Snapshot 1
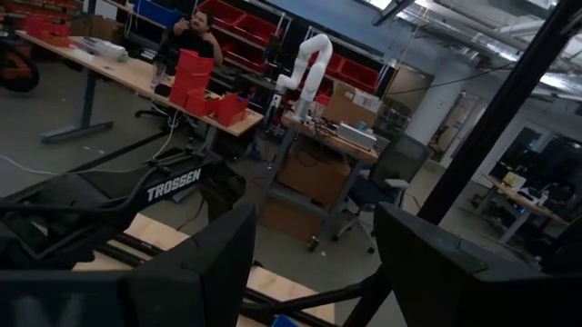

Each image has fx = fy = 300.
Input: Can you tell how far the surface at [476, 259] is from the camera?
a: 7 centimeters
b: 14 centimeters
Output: a: 7 centimeters
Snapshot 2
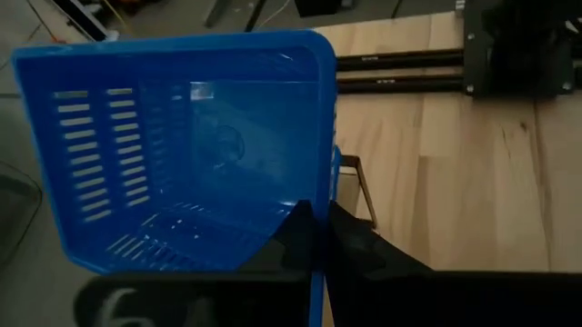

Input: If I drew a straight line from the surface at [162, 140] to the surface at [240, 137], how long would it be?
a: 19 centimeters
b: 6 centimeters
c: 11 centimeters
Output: b: 6 centimeters
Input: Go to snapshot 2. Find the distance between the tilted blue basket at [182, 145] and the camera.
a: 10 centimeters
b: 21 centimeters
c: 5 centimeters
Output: b: 21 centimeters
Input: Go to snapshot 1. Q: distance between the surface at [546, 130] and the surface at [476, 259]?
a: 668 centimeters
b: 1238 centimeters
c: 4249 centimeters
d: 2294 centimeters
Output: a: 668 centimeters
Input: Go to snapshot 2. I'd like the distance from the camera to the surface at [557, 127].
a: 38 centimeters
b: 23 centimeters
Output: a: 38 centimeters
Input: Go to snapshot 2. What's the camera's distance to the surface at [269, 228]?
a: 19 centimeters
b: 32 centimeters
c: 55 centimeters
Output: a: 19 centimeters
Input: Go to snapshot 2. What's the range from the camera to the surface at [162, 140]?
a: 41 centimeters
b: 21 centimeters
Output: b: 21 centimeters
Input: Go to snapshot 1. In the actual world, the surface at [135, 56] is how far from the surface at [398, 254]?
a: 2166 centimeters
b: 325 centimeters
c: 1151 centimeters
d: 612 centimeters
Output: b: 325 centimeters
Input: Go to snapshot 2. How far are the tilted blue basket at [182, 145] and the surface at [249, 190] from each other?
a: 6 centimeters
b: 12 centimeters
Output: a: 6 centimeters
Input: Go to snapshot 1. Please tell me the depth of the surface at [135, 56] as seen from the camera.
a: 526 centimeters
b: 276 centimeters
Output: b: 276 centimeters
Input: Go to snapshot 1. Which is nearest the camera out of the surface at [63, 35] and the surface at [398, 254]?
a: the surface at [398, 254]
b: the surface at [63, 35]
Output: a: the surface at [398, 254]
